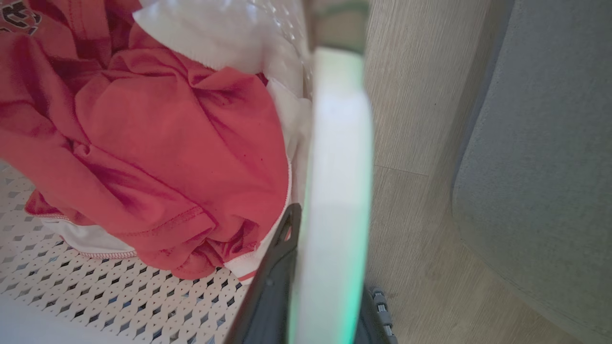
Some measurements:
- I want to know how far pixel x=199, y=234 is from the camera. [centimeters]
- Around 19.6 centimeters.
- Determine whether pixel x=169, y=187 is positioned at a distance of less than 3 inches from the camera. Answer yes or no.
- No
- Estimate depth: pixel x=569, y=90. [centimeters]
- About 17.1 centimeters from the camera.
